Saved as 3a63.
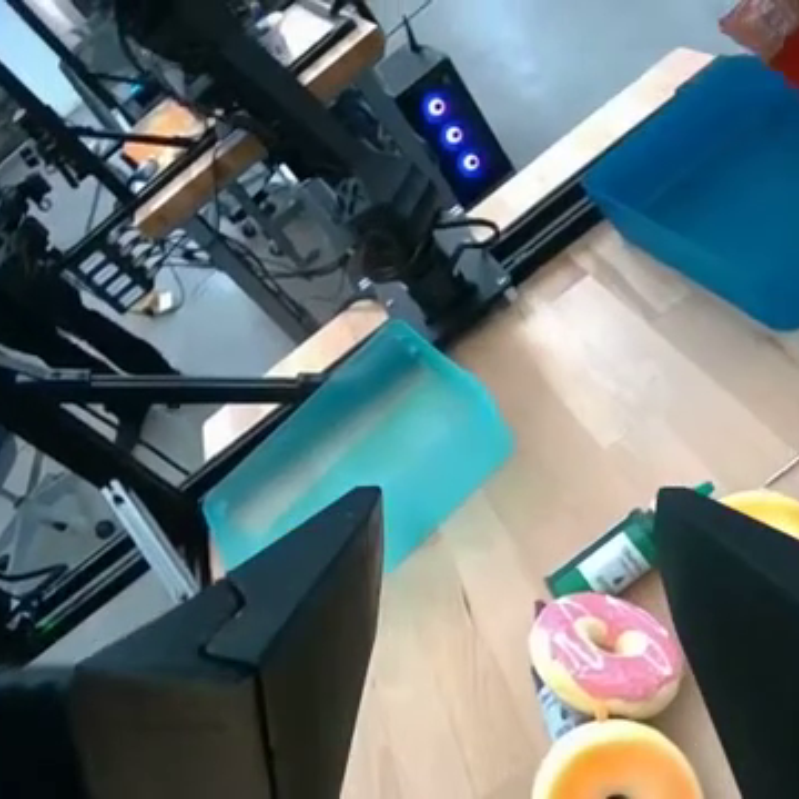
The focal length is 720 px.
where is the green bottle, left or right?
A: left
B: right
B
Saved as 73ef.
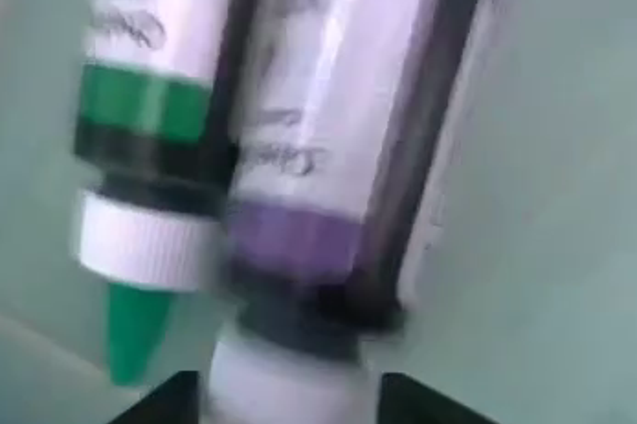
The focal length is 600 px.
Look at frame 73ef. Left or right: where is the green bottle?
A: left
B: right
A
